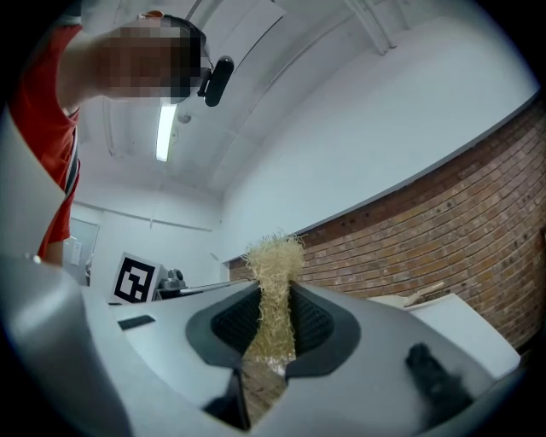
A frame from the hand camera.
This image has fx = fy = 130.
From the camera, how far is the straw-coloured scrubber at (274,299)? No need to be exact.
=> 10cm
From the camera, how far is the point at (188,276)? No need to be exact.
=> 206cm
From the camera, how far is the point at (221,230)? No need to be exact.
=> 281cm
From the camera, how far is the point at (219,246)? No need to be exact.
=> 269cm
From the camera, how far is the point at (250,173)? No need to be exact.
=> 220cm
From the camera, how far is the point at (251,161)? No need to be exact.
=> 228cm
